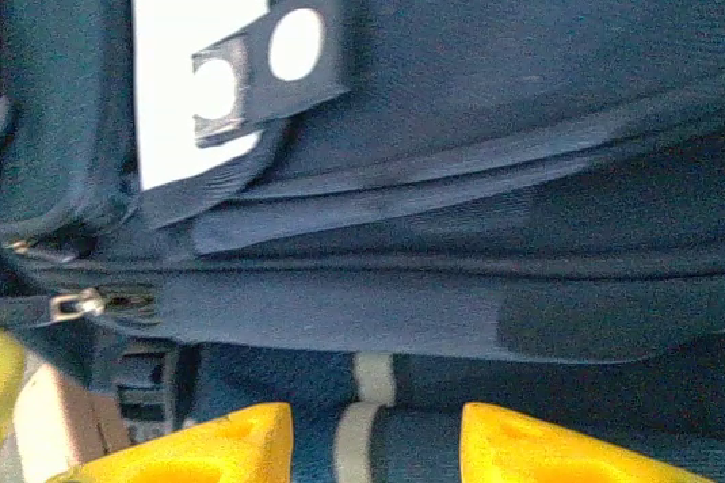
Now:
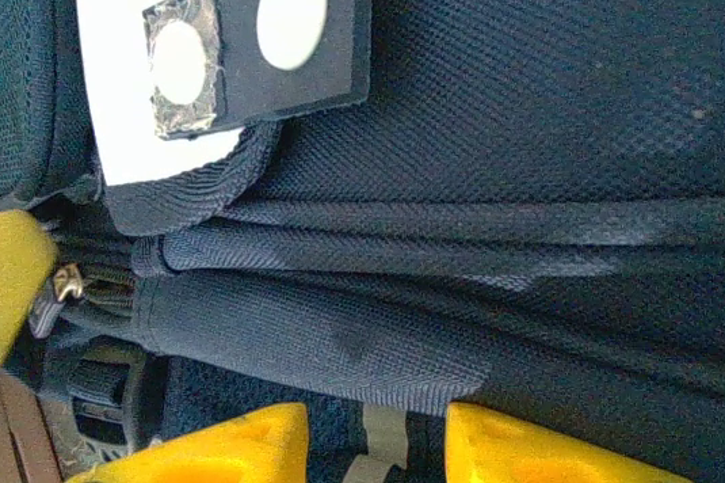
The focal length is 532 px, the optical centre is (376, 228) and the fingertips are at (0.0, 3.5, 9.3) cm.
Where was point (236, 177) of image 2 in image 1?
[254, 164]
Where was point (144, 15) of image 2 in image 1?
[192, 58]
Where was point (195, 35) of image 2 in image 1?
[229, 67]
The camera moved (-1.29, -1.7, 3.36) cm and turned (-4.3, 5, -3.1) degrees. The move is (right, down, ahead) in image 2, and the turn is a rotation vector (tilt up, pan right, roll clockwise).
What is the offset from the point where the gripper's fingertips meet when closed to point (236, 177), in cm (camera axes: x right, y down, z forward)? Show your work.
Same point in image 1: (254, 164)
Lens distortion: small
Corrected for the turn = (254, 164) rotated by (4.3, -5, 3.1) degrees = (207, 113)
Disparity in y = 113 - 177 = -64 px
Pixels from centre = 113 - 228 = -115 px
Depth = (focal length * move down - pixels from centre * move ahead) / disparity = (532 * (-1.7) - (-115) * 3.36) / (-64) = (-904.4 - (-386.4)) / (-64) = -518 / (-64) = 8.1 cm
Right of the camera = (x - centre x) * depth / focal length = (236 - 376) * 8.1 / 532 = -2.1 cm
Down from the camera = (y - centre y) * depth / focal length = (177 - 228) * 8.1 / 532 = -0.8 cm
Offset = (right, down, depth) - fingertips = (-2.1, -0.8, 8.1) - (0.0, 3.5, 9.3) = (-2.1, -4.3, -1.2) cm
Between the fingers? no
